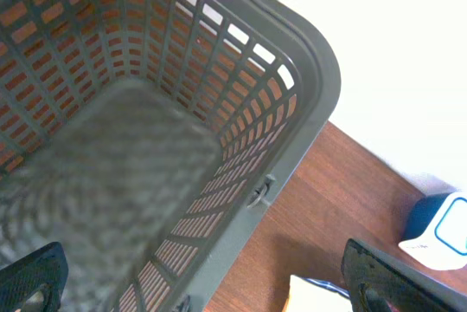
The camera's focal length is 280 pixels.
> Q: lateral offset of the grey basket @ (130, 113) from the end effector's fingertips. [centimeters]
13.0 cm to the left
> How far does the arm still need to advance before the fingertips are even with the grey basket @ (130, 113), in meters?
0.387 m
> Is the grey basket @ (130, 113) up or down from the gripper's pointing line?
down
